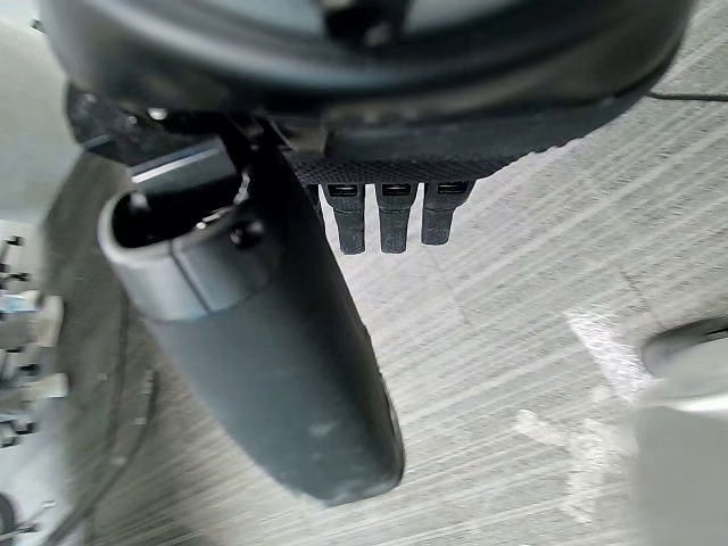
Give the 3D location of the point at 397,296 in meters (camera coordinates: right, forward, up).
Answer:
(0.061, 0.718, -0.041)

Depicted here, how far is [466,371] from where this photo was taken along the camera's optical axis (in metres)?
0.63

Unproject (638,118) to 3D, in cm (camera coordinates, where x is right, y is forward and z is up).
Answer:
(40.2, 50.6, 23.4)

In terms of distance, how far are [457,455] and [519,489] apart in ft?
0.36

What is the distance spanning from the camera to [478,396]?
2.026 feet

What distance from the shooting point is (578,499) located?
0.53 meters

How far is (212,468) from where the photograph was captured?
39.10 inches

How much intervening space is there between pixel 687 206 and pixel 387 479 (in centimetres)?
60.7

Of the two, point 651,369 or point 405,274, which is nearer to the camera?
point 651,369

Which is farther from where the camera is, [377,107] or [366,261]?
[366,261]

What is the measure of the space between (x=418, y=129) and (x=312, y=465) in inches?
2.63

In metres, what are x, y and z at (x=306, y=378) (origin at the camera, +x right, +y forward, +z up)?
(-0.011, 0.061, -0.018)

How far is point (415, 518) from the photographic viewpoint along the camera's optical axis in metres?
0.67

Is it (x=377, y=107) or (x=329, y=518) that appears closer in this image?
(x=377, y=107)

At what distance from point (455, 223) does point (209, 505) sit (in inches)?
40.54

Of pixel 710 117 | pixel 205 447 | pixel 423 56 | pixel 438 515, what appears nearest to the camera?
pixel 423 56

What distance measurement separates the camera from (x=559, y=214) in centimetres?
56.0

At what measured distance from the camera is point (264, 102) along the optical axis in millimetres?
46

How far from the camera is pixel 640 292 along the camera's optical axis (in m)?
0.50

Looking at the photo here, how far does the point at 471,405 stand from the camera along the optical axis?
0.62m

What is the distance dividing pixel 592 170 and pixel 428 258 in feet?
1.00

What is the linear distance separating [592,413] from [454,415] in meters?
0.22

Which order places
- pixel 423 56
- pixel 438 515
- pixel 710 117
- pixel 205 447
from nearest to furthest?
pixel 423 56 < pixel 710 117 < pixel 438 515 < pixel 205 447
